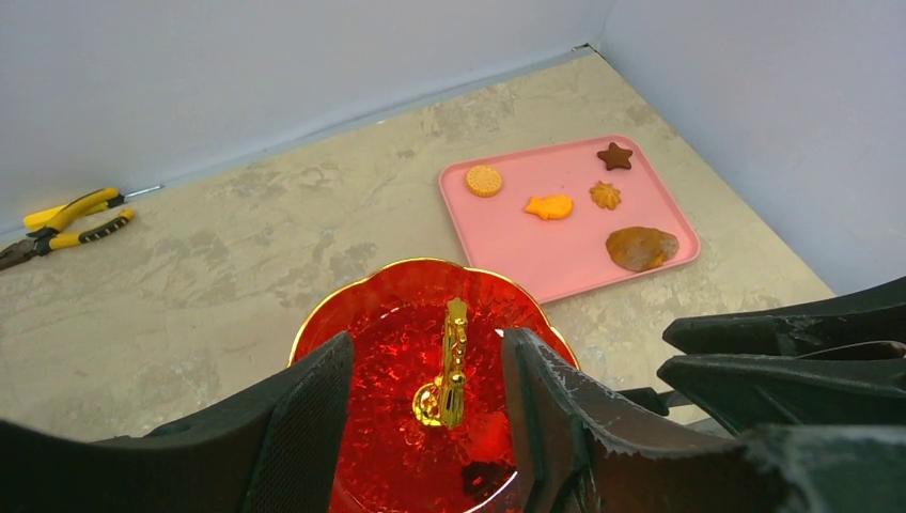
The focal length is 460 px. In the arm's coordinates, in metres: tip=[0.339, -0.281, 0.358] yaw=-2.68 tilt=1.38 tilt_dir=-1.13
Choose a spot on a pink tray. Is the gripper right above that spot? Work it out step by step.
Pink tray: at (548, 253)
Going straight down, the gripper lands at: (410, 472)
Error right in the picture ≈ 0.156 m
Error up in the picture ≈ 0.251 m
Picture right, in the arm's axes = (cos(yaw), sin(yaw)) = (cos(-2.68), sin(-2.68)) = (-0.895, -0.445)
Picture up, in the arm's axes = (-sin(yaw), cos(yaw)) = (0.445, -0.895)
Move = error right * picture right + error up * picture up = 0.156 * (-0.895, -0.445) + 0.251 * (0.445, -0.895) = (-0.028, -0.294) m
Target = tip + move = (0.339, -0.281) + (-0.028, -0.294) = (0.311, -0.575) m
Distance to move = sqrt((-0.028)^2 + (-0.294)^2) = 0.295 m
Lined up (within 0.02 m)? 0.295 >= 0.02, so no
